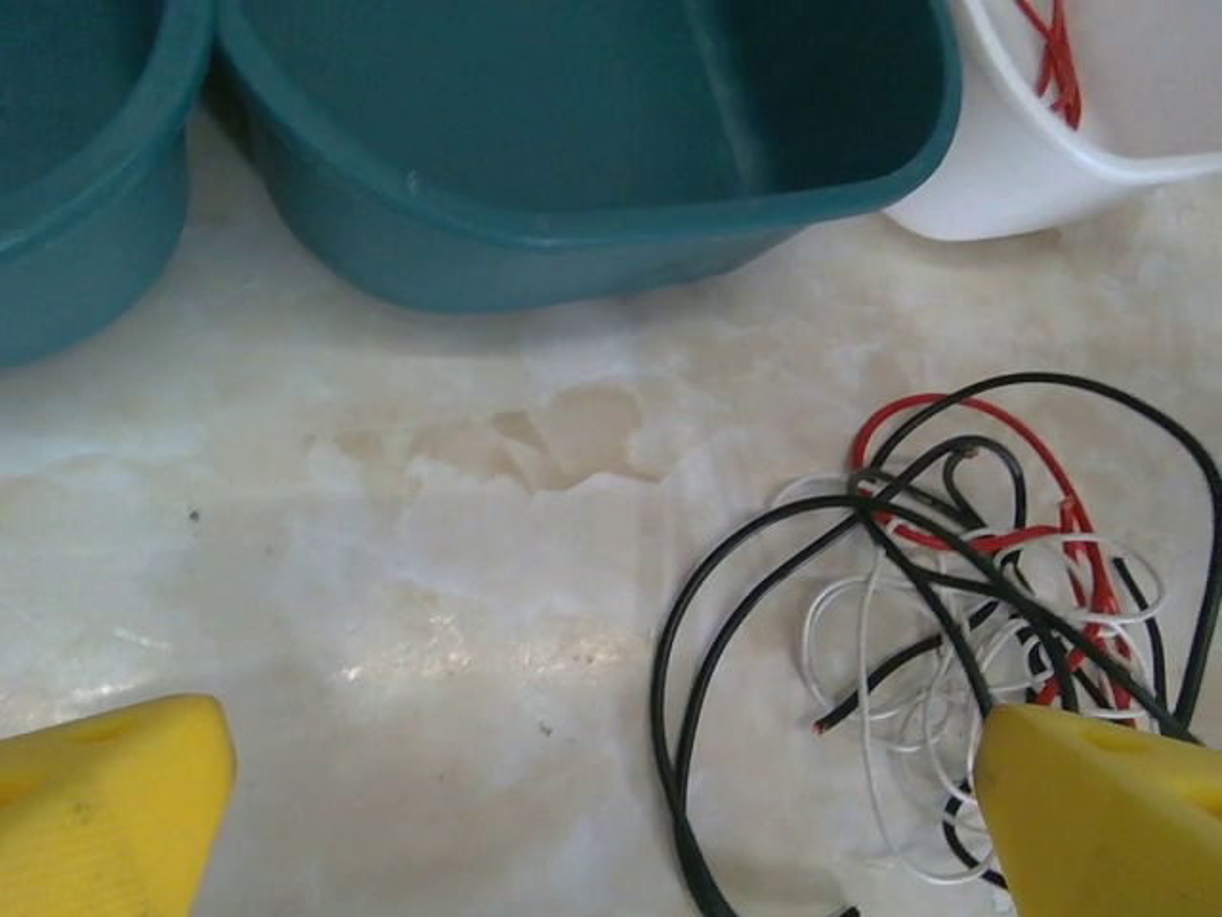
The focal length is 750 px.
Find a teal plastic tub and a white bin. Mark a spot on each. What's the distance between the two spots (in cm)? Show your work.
Teal plastic tub: at (472, 153), depth: about 19.1 cm
White bin: at (1020, 172), depth: about 20.3 cm
Gap in the image plane: about 14.7 cm
Depth gap = 20.3 - 19.1 = 1.2 cm
Distance = sqrt(gap in the image plane^2 + depth gap^2) = sqrt(14.7^2 + 1.2^2) = 14.7 cm
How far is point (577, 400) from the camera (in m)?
0.191
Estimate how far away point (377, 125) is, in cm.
18.2
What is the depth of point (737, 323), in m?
0.217
